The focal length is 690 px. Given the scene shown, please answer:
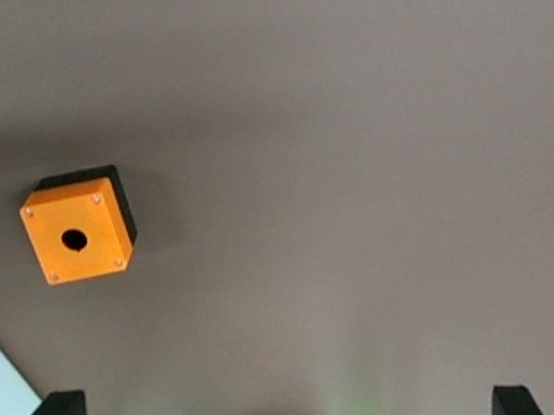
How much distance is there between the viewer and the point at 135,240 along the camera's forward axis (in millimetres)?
694

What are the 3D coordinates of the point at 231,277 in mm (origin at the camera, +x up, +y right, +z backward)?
(-70, -45, -718)

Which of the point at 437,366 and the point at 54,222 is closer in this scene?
the point at 54,222

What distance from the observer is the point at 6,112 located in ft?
2.079

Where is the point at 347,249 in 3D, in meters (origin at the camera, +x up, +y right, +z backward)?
(-0.042, 0.073, -0.707)

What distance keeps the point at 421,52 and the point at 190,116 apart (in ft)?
0.722

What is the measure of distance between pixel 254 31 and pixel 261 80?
0.046 metres

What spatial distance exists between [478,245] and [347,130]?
193 millimetres

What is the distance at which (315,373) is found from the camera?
0.778m

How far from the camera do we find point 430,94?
0.632 m

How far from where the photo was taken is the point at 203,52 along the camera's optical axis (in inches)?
24.05

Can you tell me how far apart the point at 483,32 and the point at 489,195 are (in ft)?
0.553

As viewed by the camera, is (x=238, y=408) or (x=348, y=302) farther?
(x=238, y=408)

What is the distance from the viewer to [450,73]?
622 mm

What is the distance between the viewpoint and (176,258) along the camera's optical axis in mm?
707

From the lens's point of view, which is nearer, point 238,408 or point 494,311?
point 494,311

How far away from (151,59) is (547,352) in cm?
53.8

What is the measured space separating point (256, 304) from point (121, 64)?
282 millimetres

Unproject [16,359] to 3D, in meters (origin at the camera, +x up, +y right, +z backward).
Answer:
(-0.157, -0.271, -0.759)

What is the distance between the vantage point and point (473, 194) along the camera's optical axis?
680 millimetres

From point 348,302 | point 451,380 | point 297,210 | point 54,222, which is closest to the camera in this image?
point 54,222

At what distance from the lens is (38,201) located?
61.6cm

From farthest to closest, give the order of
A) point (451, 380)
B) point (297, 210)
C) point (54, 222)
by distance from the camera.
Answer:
point (451, 380)
point (297, 210)
point (54, 222)
